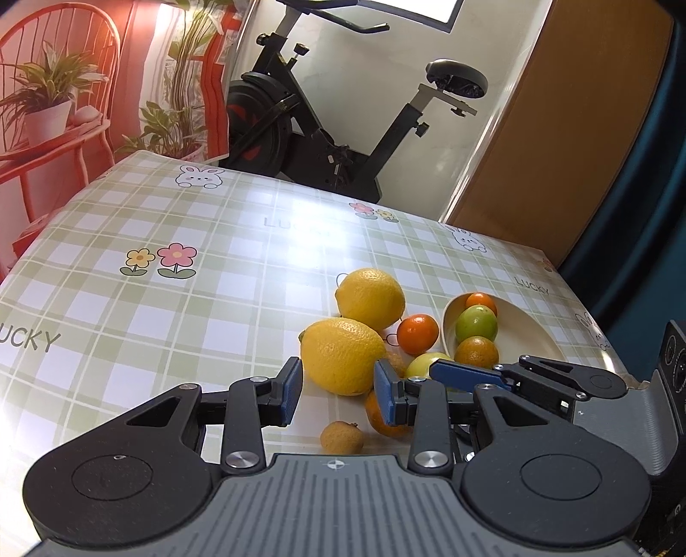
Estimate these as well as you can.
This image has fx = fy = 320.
- Estimate how far from the lens the spot at [243, 233] is. In mm, please. Tell me briefly.
- 358 mm.
- How far away from the viewer does the spot at [81, 155] sit in mm? Tell me briefly.
- Estimated at 582 mm.
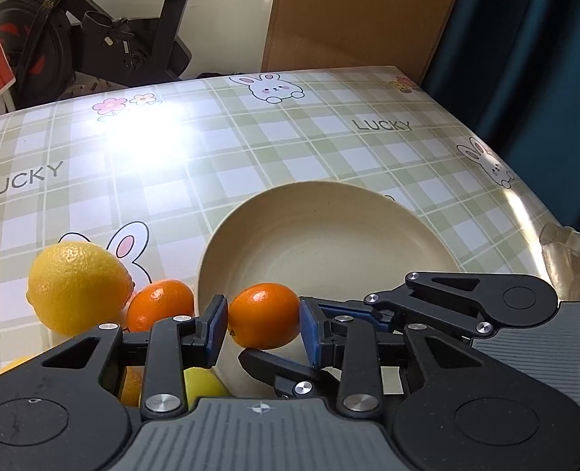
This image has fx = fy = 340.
- Estimate how far from the lens the spot at [390, 182] is. In mm, please. Tell me briefly.
- 332 mm.
- How far away from the viewer does the spot at [214, 3] sit in mm? Tell me briefly.
- Estimated at 996 mm.
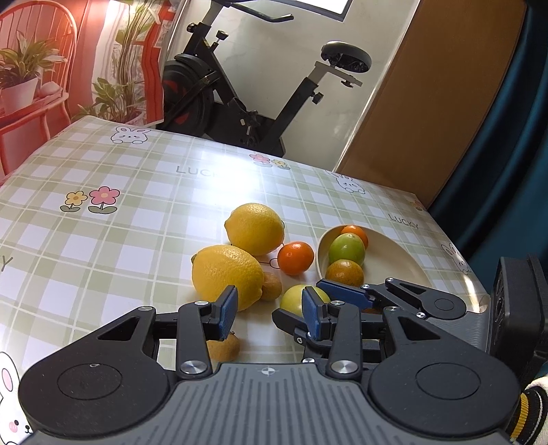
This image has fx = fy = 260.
- Estimate how far from the lens the spot at [234, 139] is. In mm, please. Tell me briefly.
- 1170 mm.
- How far away from the viewer does the spot at [277, 346] sit in mm? Tell me briefly.
- Estimated at 216 mm.
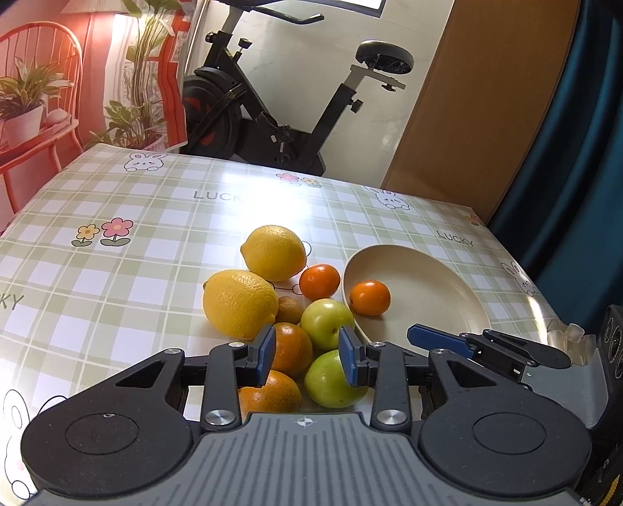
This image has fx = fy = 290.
- Estimate how far from the lens the spot at [315, 118] is. In mm, please. Tell me briefly.
- 1303 mm.
- How far away from the viewer does the spot at [288, 226] sit in mm? Tell me briefly.
- Estimated at 388 mm.
